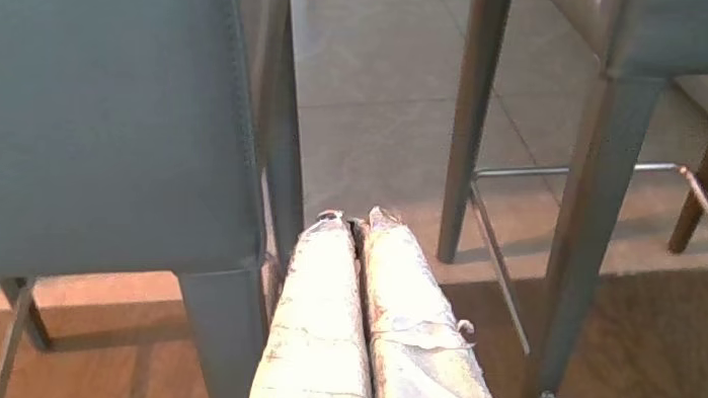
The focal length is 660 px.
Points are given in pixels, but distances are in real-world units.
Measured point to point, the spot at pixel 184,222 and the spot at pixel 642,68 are 354 mm apart.
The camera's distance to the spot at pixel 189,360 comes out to 920 mm.
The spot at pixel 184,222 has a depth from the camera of 291 mm.
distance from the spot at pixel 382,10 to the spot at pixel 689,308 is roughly 1184 mm
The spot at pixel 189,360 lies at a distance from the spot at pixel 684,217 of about 799 mm.
